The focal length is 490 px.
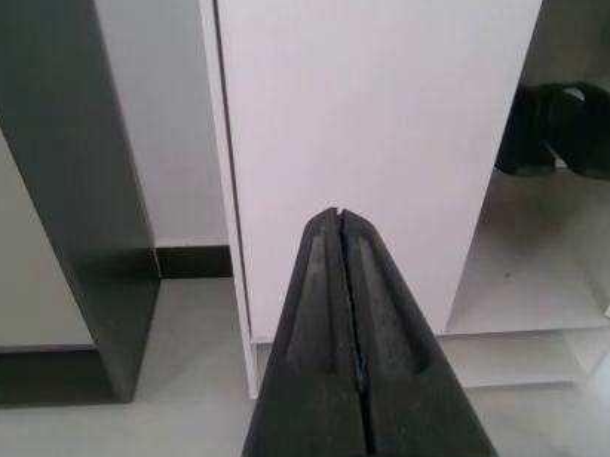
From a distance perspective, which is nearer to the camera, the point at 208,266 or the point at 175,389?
the point at 175,389

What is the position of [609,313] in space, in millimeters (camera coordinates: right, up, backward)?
(405, -114, -656)

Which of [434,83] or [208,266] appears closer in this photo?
[434,83]

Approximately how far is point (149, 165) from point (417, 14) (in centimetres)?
50.9

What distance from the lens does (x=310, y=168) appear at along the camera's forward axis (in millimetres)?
466

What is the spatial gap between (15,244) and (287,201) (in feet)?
0.922

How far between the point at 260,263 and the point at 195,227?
13.63 inches

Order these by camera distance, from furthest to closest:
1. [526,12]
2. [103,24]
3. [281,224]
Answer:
[103,24]
[281,224]
[526,12]

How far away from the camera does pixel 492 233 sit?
30.95 inches

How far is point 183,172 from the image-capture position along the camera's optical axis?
2.565 feet

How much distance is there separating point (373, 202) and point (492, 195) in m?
0.423

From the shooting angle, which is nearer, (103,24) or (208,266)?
(103,24)

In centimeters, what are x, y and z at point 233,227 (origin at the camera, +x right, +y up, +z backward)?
(-7.4, 0.1, -49.9)

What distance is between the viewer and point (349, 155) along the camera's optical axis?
18.09 inches

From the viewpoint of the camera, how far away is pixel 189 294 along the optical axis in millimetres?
870

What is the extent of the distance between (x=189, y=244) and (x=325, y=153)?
1.574ft

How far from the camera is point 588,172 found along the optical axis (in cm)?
53.6

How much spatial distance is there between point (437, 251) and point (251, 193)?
216mm

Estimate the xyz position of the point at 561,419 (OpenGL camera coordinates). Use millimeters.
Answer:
(371, -278, -706)

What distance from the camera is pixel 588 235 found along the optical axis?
0.715 m

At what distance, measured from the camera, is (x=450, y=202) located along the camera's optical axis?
0.503 metres

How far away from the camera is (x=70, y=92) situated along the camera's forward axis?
1.763ft

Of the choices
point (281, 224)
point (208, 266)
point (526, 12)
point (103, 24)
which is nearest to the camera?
point (526, 12)
